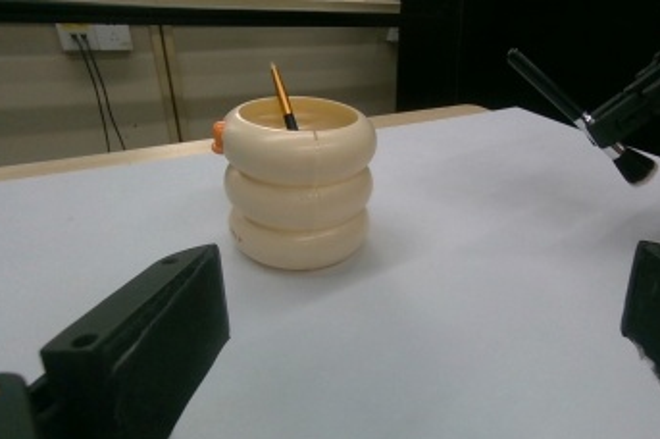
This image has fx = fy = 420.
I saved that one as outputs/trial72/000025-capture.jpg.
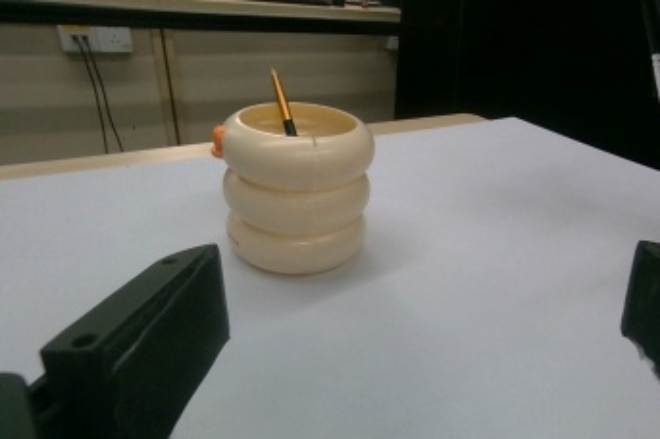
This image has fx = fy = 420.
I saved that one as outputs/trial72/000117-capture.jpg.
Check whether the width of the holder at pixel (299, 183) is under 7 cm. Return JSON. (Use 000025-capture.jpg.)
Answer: {"value": false}
